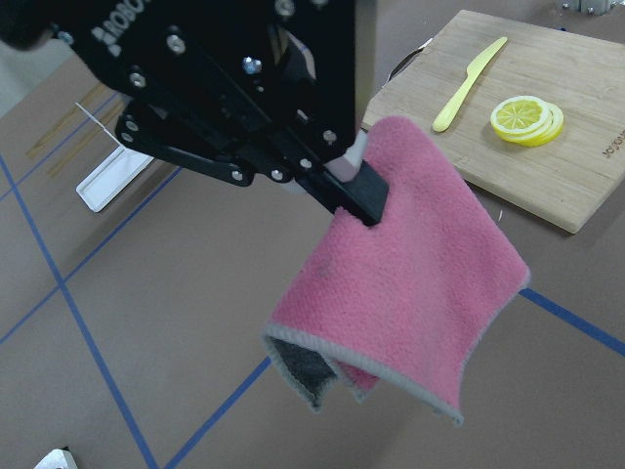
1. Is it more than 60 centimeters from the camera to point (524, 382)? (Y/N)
N
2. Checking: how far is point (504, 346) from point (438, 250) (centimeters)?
Straight line: 24.3 centimeters.
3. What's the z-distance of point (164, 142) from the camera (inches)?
7.1 inches from the camera.
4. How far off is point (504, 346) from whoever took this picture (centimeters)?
It's about 41.7 centimeters away.
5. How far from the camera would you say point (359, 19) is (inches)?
I'd estimate 4.7 inches.
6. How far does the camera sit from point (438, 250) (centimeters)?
Approximately 22.5 centimeters.
